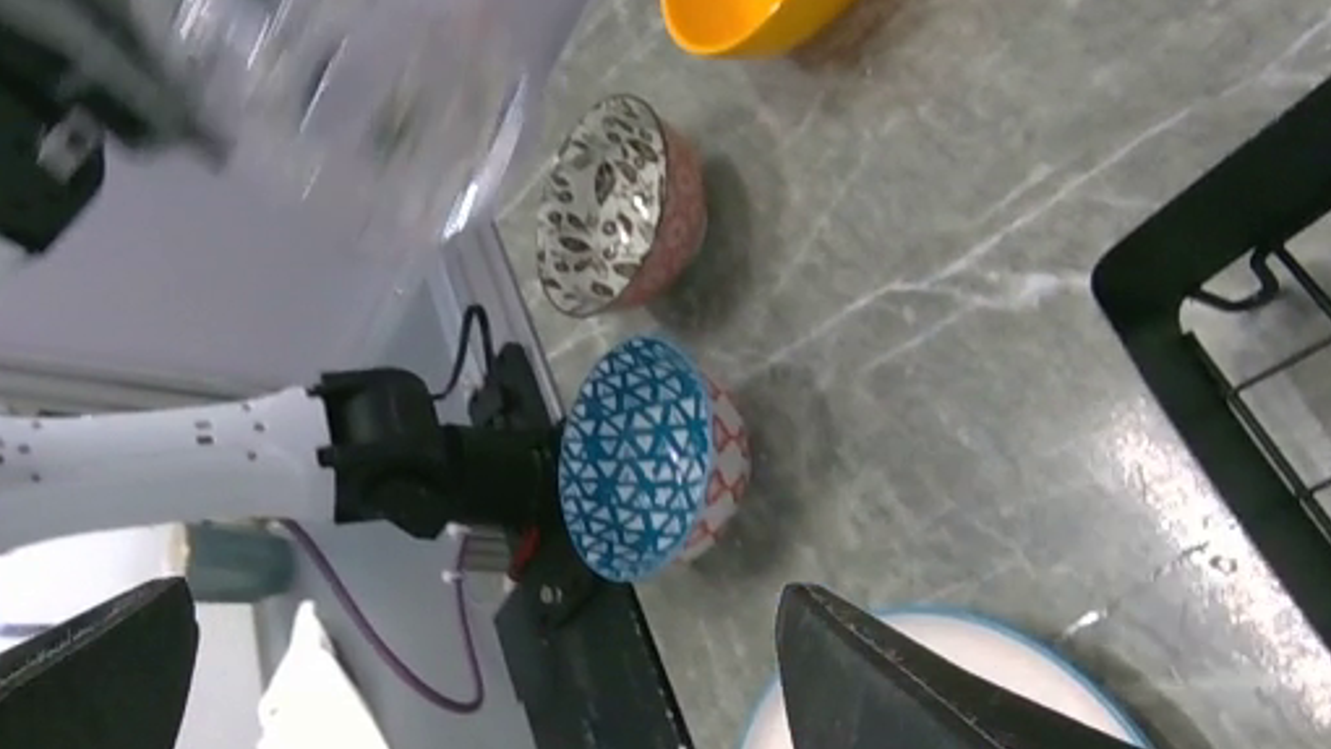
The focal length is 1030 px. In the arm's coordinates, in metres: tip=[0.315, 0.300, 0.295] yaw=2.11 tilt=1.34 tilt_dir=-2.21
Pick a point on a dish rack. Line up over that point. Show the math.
Dish rack: pixel (1225, 254)
Where the gripper would land: right of the picture
Offset right in the picture: about 0.001 m
Offset up in the picture: about 0.115 m
Picture right, in the arm's axes = (cos(yaw), sin(yaw)) = (cos(2.11), sin(2.11)) = (-0.513, 0.858)
Picture up, in the arm's axes = (-sin(yaw), cos(yaw)) = (-0.858, -0.513)
Move = offset right * picture right + offset up * picture up = 0.001 * (-0.513, 0.858) + 0.115 * (-0.858, -0.513) = (-0.099, -0.058) m
Goal = tip + move = (0.315, 0.300) + (-0.099, -0.058) = (0.216, 0.242) m
Length of the move = sqrt((-0.099)^2 + (-0.058)^2) = 0.115 m
Lined up before moving (within 0.02 m)? 0.115 >= 0.02, so no
